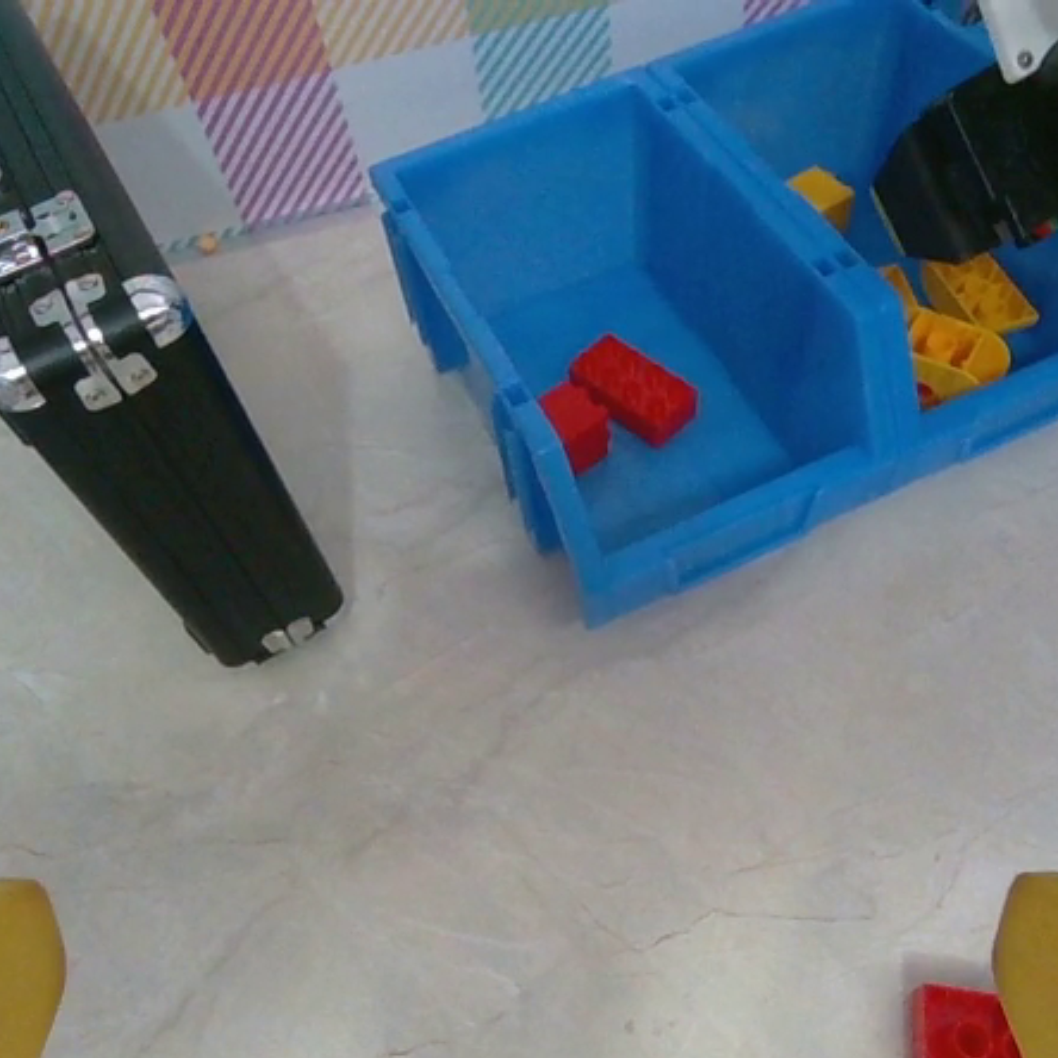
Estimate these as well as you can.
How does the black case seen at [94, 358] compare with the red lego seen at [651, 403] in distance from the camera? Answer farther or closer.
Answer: closer
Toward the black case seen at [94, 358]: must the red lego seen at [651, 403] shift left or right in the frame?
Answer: left
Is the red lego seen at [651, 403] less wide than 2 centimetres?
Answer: no
